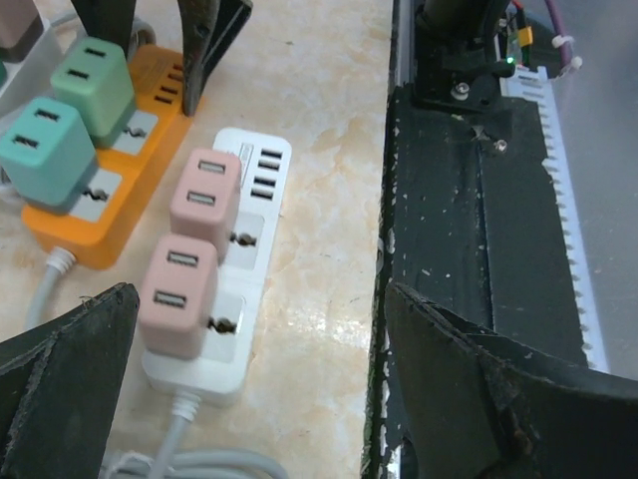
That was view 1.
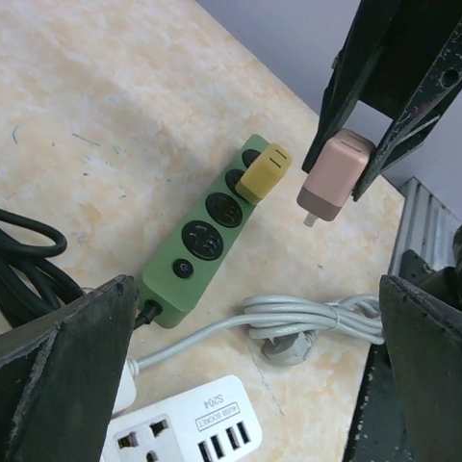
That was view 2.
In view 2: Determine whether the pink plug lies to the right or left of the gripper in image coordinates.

right

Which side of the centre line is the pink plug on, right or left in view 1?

left

